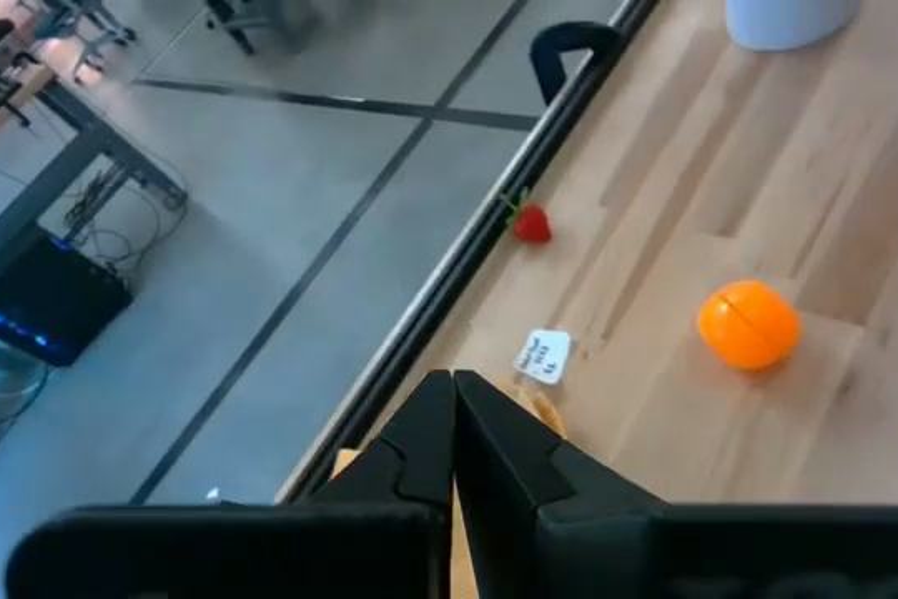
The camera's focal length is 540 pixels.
Moving the center of a region of interest from the red fruit at (531,230) over to the orange toy fruit at (745,321), is the horizontal move to the left or right?
Right.
Subtracting the camera distance of the red fruit at (531,230) from that of the orange toy fruit at (745,321), is the result positive or negative?
Negative.
Sorting the image centre and the orange toy fruit at (745,321) by x ascending, which comes first, the object or the centre?
The centre.
Rebuilding this photo as paper cutout layers, should the orange toy fruit at (745,321) be placed in front of the red fruit at (531,230)?
Yes.
